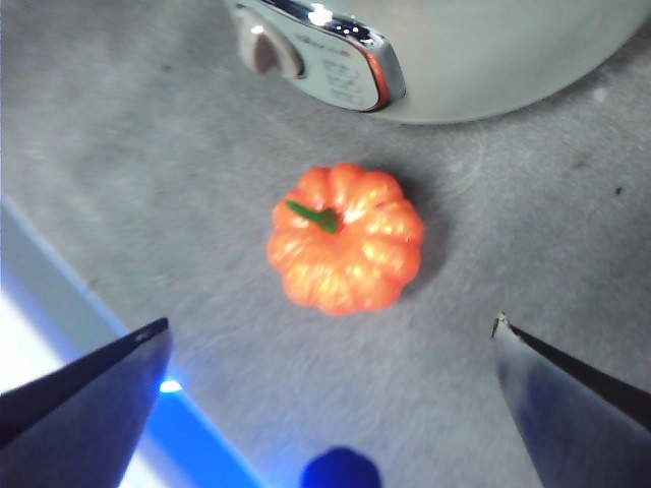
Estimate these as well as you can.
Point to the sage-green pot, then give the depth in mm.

column 509, row 52, 187 millimetres

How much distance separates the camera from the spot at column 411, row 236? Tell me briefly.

Its depth is about 229 millimetres.

